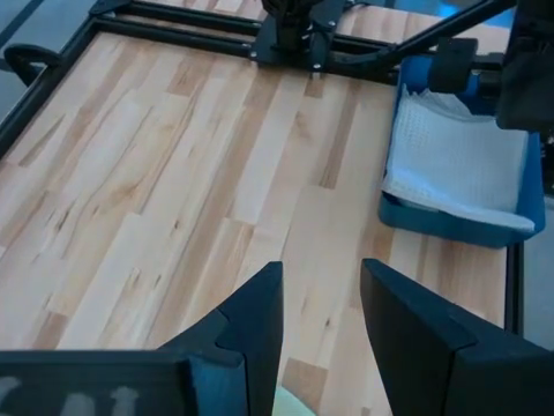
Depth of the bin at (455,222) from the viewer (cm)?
It's about 43.4 cm away.
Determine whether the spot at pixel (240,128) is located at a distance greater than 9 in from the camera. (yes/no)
Yes
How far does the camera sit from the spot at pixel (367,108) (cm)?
58.5 cm or so.
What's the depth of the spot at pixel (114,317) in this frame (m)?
The spot at pixel (114,317) sits about 0.450 m away.
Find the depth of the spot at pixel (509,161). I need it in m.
0.472 m from the camera.
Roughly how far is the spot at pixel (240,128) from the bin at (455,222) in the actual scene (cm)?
Estimated: 33.0 cm.
